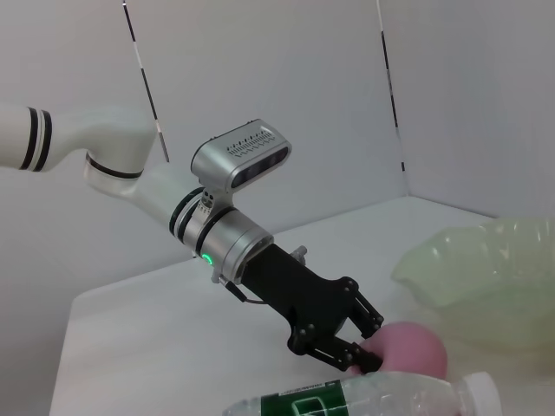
true distance the spot at (532, 111) to the spot at (394, 399) - 46 cm.
front-most of the spot at (449, 398), the spot at (379, 298) - The spot at (449, 398).
d(the spot at (342, 207), the spot at (239, 98)) - 27 cm.
the spot at (532, 111) z-depth - 64 cm.
distance camera to the spot at (239, 98) - 88 cm.
the spot at (394, 399) distance to camera - 32 cm.
